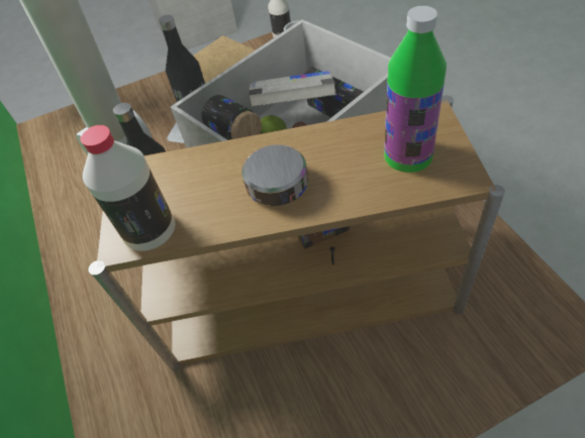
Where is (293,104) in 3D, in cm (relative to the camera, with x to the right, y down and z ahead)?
(0.3, -29.1, 126.1)

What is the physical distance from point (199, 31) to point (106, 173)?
2222mm

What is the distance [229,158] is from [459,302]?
0.455 metres

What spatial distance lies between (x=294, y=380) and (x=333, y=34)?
76.5cm

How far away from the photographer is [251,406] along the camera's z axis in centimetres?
81.2

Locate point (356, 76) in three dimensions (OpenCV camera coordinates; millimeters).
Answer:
(150, -337, 1167)

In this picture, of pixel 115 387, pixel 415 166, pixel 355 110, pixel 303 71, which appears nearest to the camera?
pixel 415 166

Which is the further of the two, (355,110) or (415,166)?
(355,110)

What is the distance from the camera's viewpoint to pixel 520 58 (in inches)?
88.20

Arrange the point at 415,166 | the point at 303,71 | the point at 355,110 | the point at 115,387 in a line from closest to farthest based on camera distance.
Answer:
the point at 415,166, the point at 115,387, the point at 355,110, the point at 303,71

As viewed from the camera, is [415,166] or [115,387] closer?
[415,166]

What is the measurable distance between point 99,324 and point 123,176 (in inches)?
19.83

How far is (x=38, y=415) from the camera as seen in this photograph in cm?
72.8

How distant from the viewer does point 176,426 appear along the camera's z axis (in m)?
0.806

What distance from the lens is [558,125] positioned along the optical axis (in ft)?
6.420

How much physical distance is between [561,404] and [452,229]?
2.868 feet

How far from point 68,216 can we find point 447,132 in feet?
2.756

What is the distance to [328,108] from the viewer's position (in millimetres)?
1189

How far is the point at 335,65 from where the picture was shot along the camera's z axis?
1194mm

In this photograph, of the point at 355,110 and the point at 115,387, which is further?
the point at 355,110

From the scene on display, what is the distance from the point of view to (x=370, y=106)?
103.2 cm

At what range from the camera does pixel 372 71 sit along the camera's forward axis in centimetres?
111.6

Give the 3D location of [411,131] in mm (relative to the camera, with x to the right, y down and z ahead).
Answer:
(145, -106, 598)
